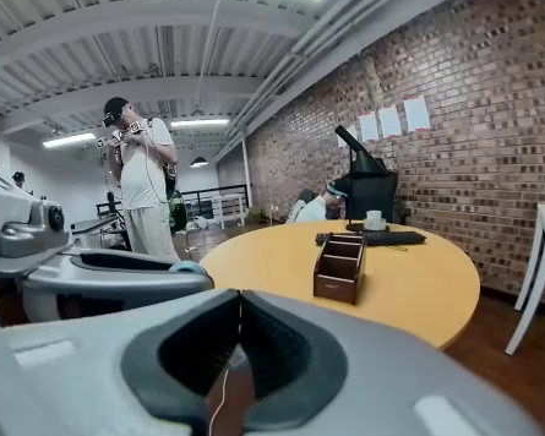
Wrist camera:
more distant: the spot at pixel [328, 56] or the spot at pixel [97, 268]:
the spot at pixel [328, 56]
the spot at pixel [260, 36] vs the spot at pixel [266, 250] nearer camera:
the spot at pixel [266, 250]
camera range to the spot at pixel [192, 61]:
204 centimetres
